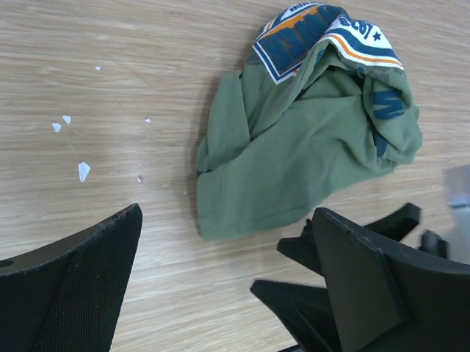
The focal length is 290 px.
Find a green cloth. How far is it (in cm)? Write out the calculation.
Position in the image: (316, 119)
Opposite edges: (197, 163), (399, 60)
Apparent size = √((399 - 197)² + (163 - 60)²) = 227 px
Real size ≈ 20.3 cm
Distance = focal length × real size / apparent size = 290 × 20.3 / 227 = 25.9 cm
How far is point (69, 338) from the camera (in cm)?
8.2
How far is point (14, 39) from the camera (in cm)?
22.2
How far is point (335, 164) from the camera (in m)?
0.30
